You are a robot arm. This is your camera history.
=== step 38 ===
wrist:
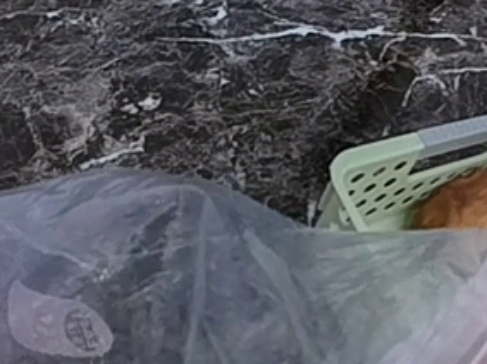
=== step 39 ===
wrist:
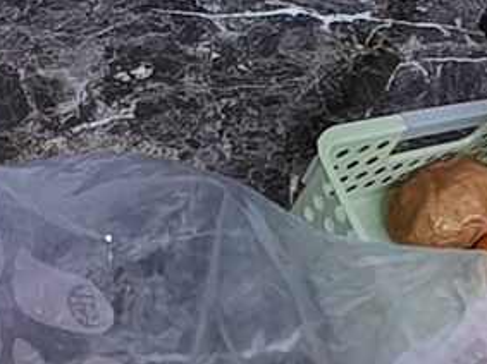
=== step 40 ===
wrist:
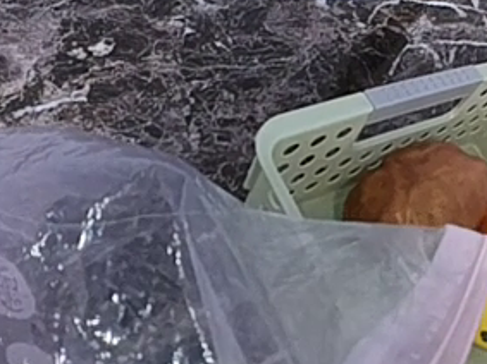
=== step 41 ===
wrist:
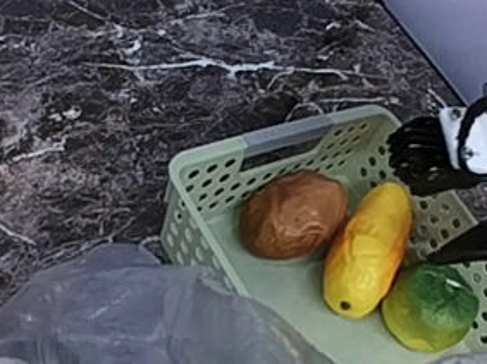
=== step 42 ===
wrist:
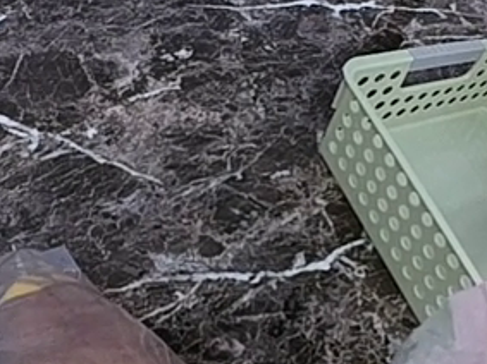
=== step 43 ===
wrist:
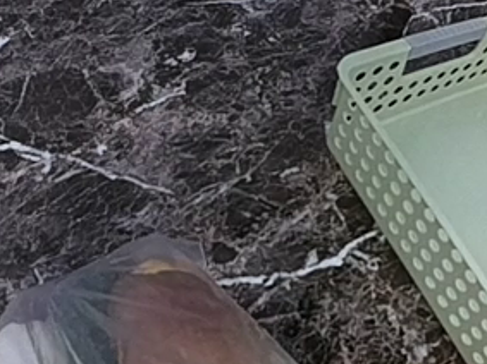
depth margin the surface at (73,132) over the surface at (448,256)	8.6 cm
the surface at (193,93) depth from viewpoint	45.0 cm
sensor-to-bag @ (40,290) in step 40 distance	23.8 cm
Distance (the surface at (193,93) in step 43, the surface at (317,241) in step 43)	14.9 cm
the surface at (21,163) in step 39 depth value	32.1 cm
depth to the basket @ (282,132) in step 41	41.8 cm
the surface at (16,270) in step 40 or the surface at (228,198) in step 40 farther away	the surface at (228,198) in step 40
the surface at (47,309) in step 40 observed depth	23.6 cm
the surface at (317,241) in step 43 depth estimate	40.0 cm
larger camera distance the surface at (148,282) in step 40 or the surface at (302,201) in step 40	the surface at (302,201) in step 40
